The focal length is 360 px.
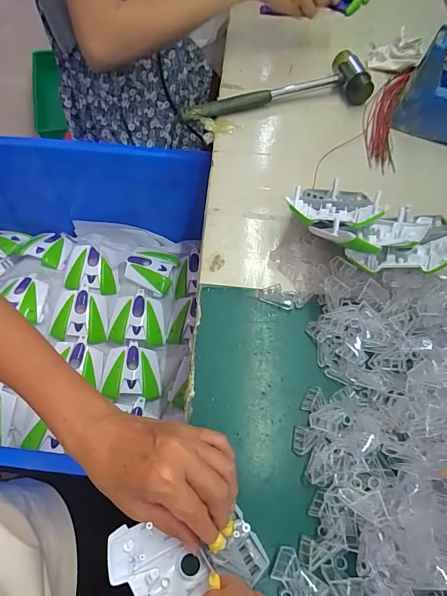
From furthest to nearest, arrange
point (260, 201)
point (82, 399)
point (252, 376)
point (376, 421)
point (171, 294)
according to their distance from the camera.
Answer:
1. point (171, 294)
2. point (260, 201)
3. point (252, 376)
4. point (376, 421)
5. point (82, 399)

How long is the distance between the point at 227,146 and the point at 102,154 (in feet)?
0.700

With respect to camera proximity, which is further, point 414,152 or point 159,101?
point 159,101

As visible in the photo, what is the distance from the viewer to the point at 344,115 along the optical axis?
56.8 centimetres

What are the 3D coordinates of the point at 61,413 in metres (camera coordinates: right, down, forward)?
(-0.127, 0.090, 0.263)

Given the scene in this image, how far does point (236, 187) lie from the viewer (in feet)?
1.622

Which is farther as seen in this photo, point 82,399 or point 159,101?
point 159,101

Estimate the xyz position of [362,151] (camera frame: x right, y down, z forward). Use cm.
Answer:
(18.1, -18.8, 53.2)

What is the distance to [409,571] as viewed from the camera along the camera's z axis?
0.824 feet

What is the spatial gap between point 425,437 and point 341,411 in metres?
0.067

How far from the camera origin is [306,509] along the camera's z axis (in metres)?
0.294

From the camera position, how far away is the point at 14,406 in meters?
0.525

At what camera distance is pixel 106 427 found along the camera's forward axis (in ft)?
0.864

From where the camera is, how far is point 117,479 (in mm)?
238

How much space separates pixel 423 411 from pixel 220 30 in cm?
85.6

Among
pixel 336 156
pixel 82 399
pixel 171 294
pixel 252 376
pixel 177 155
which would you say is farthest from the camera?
pixel 171 294

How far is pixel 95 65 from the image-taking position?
0.595 metres

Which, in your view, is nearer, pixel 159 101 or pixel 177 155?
pixel 177 155

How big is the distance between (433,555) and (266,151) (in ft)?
1.574

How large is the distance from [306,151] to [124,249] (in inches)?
14.47

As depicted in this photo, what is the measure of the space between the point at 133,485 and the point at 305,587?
0.157m

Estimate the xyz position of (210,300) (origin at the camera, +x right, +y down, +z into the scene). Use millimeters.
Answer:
(-15, 6, 401)

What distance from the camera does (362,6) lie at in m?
0.728
